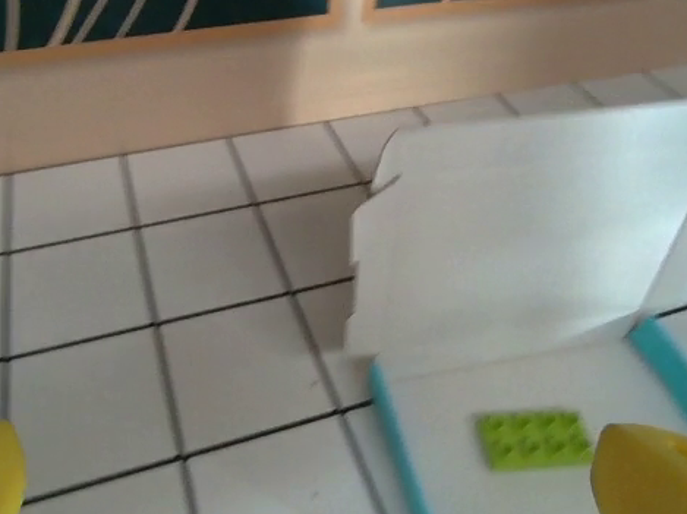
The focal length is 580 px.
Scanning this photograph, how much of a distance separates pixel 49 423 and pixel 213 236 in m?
0.183

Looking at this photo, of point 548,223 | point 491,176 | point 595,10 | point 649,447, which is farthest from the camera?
point 595,10

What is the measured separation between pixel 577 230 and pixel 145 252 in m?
0.305

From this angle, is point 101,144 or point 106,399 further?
point 101,144

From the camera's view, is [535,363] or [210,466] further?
[535,363]

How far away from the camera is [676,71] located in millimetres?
709

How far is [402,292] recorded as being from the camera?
13.26 inches

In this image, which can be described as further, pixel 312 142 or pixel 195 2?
pixel 312 142

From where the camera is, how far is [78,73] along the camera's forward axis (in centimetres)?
45.1

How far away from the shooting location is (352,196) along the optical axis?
50.7cm

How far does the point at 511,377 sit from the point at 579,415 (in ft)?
0.150

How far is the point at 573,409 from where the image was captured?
0.386m

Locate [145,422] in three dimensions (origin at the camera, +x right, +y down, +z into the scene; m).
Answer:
(-0.122, 0.102, 0.350)

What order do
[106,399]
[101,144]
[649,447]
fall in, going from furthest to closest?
[101,144] → [106,399] → [649,447]

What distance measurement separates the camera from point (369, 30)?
0.524 metres

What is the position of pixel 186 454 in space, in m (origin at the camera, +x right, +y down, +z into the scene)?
(-0.093, 0.118, 0.341)

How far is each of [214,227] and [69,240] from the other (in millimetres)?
115

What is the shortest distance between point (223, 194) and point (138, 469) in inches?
9.54

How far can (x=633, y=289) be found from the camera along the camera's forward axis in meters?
0.395

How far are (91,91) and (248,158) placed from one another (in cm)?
14.6

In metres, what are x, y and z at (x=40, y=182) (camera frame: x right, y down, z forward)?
(-0.265, -0.065, 0.485)

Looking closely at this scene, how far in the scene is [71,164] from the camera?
0.503 meters

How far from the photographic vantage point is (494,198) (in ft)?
1.012
